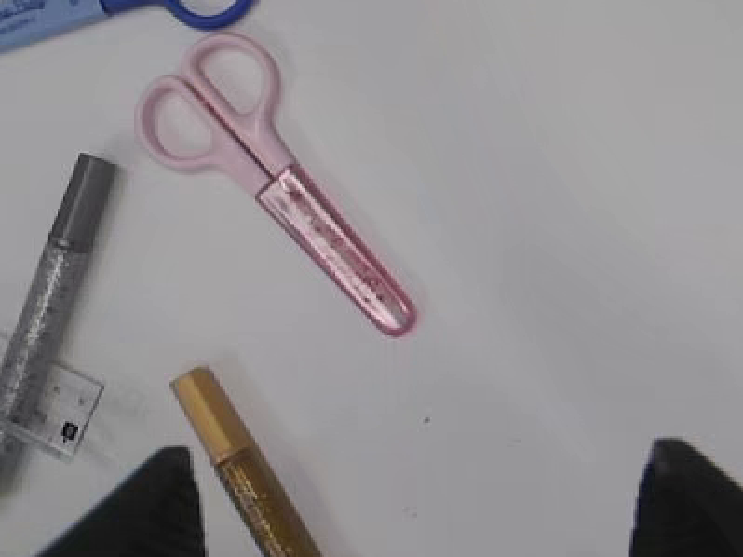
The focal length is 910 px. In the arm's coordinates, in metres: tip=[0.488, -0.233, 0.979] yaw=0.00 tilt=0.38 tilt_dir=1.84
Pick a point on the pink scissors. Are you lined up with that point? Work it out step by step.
Pink scissors: pixel (250, 153)
Going straight down, the gripper lands at: (460, 319)
Gap right in the picture ≈ -0.073 m
Gap up in the picture ≈ 0.056 m
Picture right, in the arm's axes = (cos(yaw), sin(yaw)) = (cos(0.00), sin(0.00)) = (1.000, 0.000)
Picture up, in the arm's axes = (-sin(yaw), cos(yaw)) = (0.000, 1.000)
Move = gap right · picture right + gap up · picture up = -0.073 · (1.000, 0.000) + 0.056 · (0.000, 1.000) = (-0.073, 0.056) m
Goal = tip + move = (0.488, -0.233) + (-0.073, 0.056) = (0.415, -0.177) m
Length of the move = √((-0.073)² + 0.056²) = 0.092 m
Lined up (within 0.02 m)? 0.092 ≥ 0.02, so no
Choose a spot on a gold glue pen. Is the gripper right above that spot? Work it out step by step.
Gold glue pen: pixel (270, 516)
Going straight down, the gripper lands at: (460, 319)
Gap right in the picture ≈ -0.063 m
Gap up in the picture ≈ -0.065 m
Picture right, in the arm's axes = (cos(yaw), sin(yaw)) = (cos(0.00), sin(0.00)) = (1.000, 0.000)
Picture up, in the arm's axes = (-sin(yaw), cos(yaw)) = (0.000, 1.000)
Move = gap right · picture right + gap up · picture up = -0.063 · (1.000, 0.000) + (-0.065) · (0.000, 1.000) = (-0.063, -0.065) m
Goal = tip + move = (0.488, -0.233) + (-0.063, -0.065) = (0.425, -0.298) m
Length of the move = √((-0.063)² + (-0.065)²) = 0.091 m
Lined up (within 0.02 m)? 0.091 ≥ 0.02, so no
